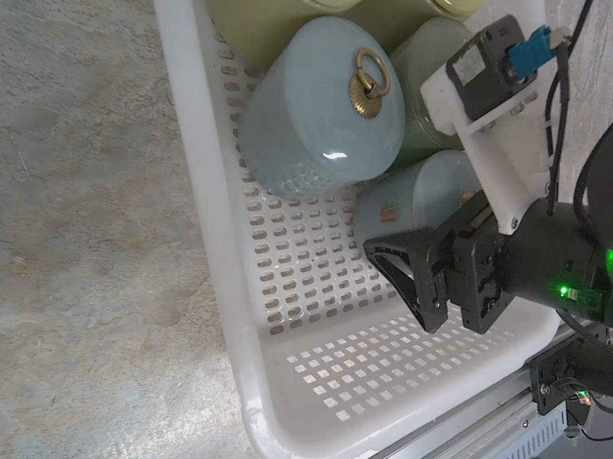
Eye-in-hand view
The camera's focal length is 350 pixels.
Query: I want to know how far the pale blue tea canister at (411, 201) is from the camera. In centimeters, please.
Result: approx. 23.1 centimeters
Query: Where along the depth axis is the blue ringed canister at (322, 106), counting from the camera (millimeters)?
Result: approx. 187 millimeters
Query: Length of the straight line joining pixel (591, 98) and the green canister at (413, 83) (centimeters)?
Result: approx. 42.8 centimeters
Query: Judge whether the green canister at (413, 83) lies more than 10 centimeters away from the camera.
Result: yep
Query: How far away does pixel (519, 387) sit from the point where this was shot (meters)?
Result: approx. 0.383 meters
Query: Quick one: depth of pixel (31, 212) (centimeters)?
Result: approx. 22.0 centimeters
